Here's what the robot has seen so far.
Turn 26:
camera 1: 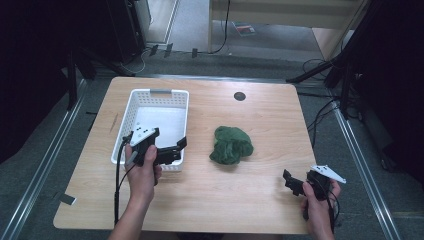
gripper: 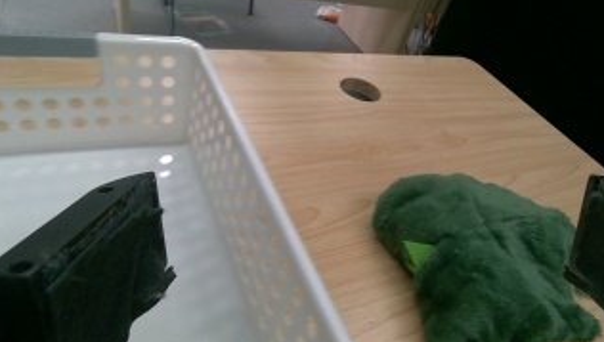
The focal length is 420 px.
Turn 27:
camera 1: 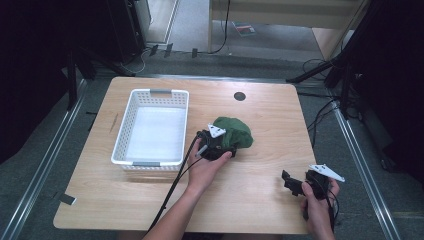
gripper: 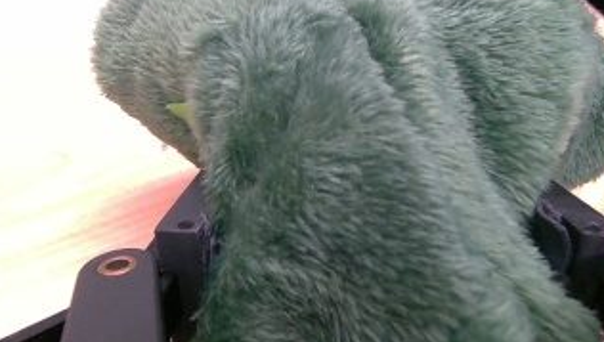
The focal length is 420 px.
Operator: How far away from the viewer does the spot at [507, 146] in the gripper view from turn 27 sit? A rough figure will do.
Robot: 0.07 meters
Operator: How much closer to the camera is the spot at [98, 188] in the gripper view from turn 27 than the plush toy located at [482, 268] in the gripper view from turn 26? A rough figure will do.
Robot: 0.07 meters
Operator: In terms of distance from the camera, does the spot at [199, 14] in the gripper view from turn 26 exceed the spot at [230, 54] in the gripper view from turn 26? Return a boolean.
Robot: true
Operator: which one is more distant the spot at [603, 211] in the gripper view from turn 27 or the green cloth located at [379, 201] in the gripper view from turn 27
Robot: the spot at [603, 211] in the gripper view from turn 27
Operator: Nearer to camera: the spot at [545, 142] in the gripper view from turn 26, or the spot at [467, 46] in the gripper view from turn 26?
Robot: the spot at [545, 142] in the gripper view from turn 26
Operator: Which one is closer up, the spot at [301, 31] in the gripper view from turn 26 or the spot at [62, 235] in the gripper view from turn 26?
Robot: the spot at [62, 235] in the gripper view from turn 26
